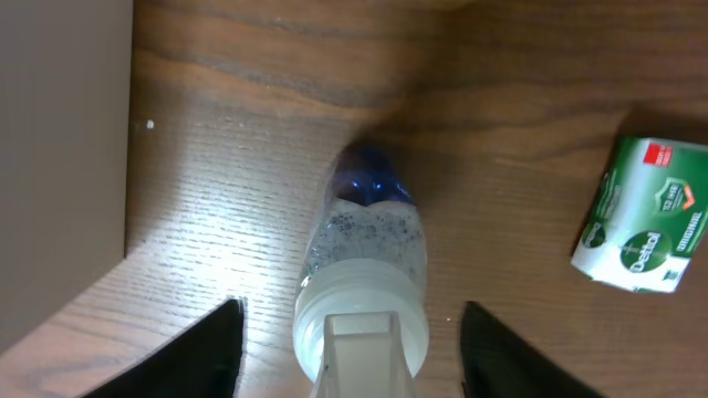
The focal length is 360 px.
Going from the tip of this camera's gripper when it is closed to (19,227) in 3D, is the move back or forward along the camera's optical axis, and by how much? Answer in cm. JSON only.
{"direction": "forward", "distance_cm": 4.5}

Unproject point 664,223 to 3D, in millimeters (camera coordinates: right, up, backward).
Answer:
(178, -15, -201)

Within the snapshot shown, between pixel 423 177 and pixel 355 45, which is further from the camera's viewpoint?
pixel 423 177

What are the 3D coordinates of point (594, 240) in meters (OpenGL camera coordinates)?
(0.149, -0.026, -0.218)

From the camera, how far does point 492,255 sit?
23.8 cm

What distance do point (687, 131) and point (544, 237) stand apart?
0.340 ft

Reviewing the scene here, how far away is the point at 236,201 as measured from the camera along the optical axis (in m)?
0.224

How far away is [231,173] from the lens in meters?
0.218

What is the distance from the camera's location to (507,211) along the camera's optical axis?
22.9 centimetres

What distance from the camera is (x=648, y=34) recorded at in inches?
7.90

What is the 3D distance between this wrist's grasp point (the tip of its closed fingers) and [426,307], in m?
0.168

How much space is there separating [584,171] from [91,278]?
0.298m

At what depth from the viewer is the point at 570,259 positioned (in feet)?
0.787

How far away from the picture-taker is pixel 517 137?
0.708ft

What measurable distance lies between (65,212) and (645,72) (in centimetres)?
31.6

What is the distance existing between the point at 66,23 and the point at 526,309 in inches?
11.78

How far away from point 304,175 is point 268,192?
0.026 metres

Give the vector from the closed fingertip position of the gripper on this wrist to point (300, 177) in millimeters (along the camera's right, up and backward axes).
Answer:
(-31, 47, -125)

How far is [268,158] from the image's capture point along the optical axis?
216 millimetres

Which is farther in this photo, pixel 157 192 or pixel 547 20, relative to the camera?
pixel 157 192

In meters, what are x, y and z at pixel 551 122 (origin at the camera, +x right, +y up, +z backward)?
(0.120, 0.045, -0.213)

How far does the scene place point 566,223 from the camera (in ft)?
0.763

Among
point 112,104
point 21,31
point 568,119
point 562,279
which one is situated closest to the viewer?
point 21,31

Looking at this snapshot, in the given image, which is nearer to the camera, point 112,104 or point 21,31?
point 21,31

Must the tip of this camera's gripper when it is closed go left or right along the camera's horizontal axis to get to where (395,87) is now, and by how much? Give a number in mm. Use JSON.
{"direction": "right", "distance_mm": 26}

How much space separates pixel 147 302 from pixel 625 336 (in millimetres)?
340

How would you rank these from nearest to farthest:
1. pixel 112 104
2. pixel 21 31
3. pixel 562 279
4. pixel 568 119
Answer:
1. pixel 21 31
2. pixel 112 104
3. pixel 568 119
4. pixel 562 279
